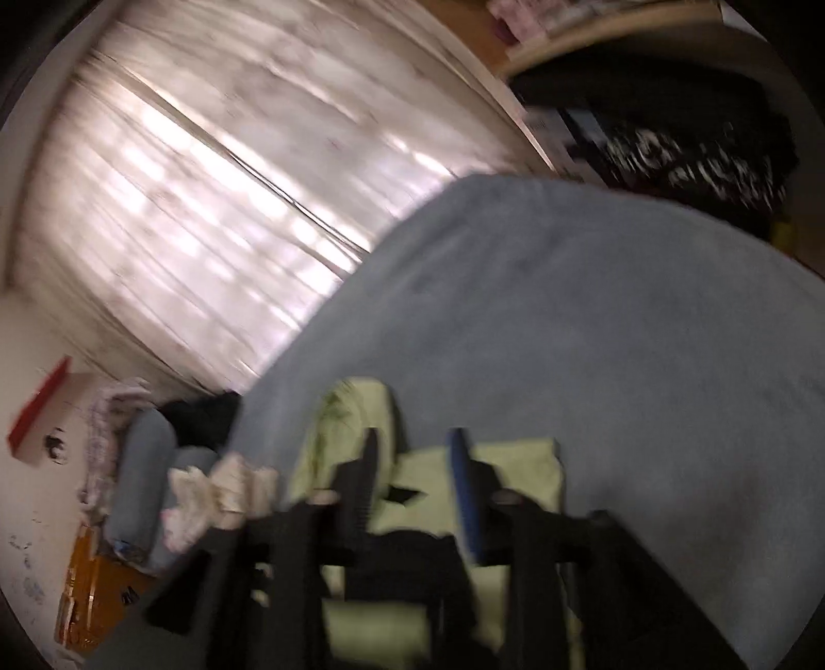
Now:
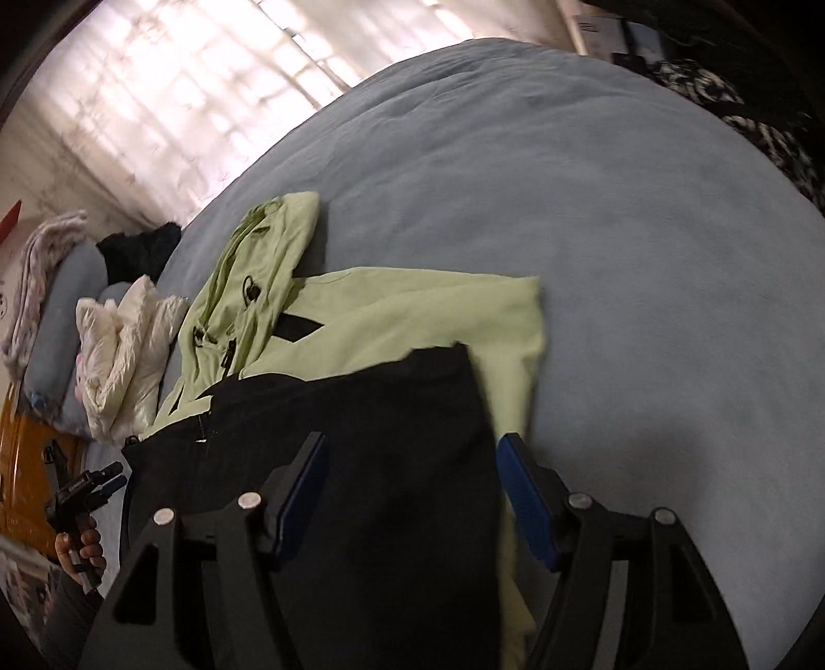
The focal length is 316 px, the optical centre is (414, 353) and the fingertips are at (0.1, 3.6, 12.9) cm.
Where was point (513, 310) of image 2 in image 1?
[541, 464]
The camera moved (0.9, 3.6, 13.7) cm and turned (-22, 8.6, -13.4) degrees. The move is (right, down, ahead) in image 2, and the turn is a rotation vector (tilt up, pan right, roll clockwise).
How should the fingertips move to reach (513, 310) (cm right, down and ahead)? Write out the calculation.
In image 1: (541, 464)
Lens distortion: too large to triangulate
Depth: about 16.9 cm
Right of the camera: about 5.5 cm
Down from the camera: about -2.4 cm
From the fingertips = (right, down, depth) - fingertips = (5.5, -2.4, 16.9) - (0.1, 3.6, 12.9) = (5.4, -6.0, 4.0) cm
If I closed now, would that point be between the fingertips? no
